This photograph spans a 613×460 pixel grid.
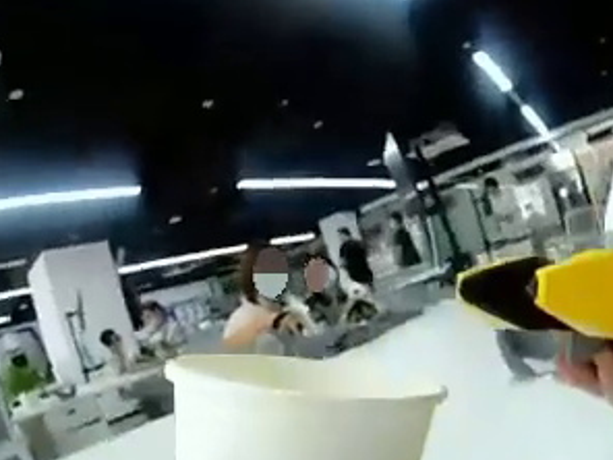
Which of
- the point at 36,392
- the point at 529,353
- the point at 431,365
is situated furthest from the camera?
the point at 36,392

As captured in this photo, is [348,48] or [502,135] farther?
[502,135]

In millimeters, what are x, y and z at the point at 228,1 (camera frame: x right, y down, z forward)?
(-444, -1355, 2303)

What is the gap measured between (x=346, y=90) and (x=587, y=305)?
3870mm

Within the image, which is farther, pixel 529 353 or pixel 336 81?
pixel 336 81

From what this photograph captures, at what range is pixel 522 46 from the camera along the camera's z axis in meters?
3.631

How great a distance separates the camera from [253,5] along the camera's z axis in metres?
2.401

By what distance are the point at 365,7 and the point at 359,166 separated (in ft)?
9.264

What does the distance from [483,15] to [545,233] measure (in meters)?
2.878

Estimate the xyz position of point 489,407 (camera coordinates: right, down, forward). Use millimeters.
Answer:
(254, 236, 528)

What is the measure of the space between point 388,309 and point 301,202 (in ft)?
12.498

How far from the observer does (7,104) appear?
2.242 m

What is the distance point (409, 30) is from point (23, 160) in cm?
311.2

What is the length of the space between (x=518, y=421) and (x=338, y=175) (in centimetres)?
497.8

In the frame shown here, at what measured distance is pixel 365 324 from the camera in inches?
55.19

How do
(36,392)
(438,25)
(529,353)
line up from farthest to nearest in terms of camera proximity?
(438,25), (36,392), (529,353)

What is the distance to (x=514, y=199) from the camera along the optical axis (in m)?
5.018

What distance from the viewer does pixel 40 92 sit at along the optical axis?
2314 mm

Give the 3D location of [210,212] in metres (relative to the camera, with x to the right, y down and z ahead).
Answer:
(-1.143, -0.221, 5.148)

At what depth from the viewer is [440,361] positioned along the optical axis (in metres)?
0.859

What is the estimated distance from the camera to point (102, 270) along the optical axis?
4.932 m

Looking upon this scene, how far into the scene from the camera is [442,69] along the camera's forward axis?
12.464 ft

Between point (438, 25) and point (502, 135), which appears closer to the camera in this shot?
point (438, 25)
